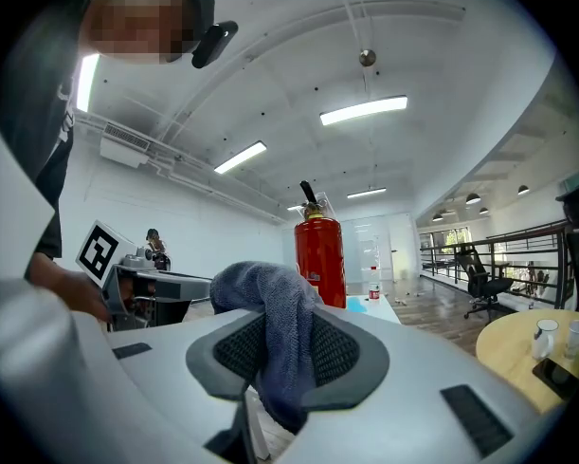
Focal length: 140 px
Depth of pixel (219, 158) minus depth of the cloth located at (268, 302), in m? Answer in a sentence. That's about 3.25 m.
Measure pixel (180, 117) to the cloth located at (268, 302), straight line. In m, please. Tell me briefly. Around 3.33 m, point to point.
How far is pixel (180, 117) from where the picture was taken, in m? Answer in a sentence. Its depth is about 1.78 m.
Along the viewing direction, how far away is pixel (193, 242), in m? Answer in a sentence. It's 3.20 m away.
